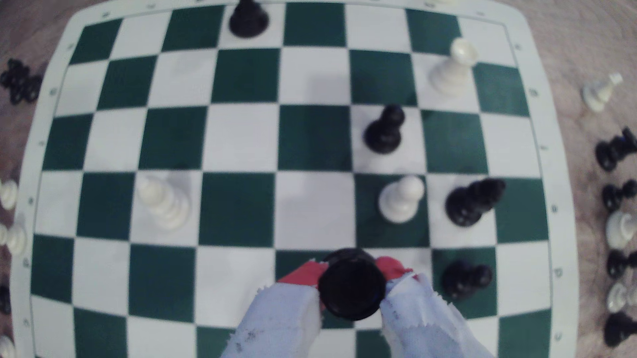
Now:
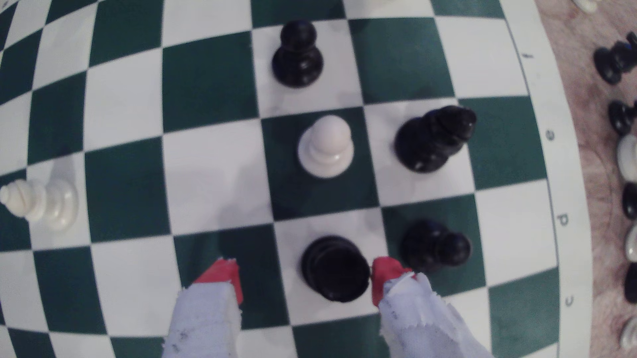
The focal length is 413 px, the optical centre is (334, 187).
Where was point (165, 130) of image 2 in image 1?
[279, 169]
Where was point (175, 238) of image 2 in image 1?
[277, 251]
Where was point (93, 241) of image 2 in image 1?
[200, 243]
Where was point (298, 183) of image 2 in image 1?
[376, 223]
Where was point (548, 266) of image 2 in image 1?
[544, 306]
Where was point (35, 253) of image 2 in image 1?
[133, 245]
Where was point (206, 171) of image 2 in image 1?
[308, 205]
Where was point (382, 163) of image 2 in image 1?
[435, 217]
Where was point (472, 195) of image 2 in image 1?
[494, 247]
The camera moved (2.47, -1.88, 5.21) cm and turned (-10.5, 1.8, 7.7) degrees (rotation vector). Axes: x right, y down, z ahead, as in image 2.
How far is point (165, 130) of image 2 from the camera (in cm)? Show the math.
Match in image 1: (279, 169)
Lens distortion: too large to triangulate
Estimated depth ≈ 13.4 cm
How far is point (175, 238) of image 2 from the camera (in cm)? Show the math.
Match in image 1: (277, 251)
Lens distortion: too large to triangulate
Estimated depth ≈ 13.0 cm
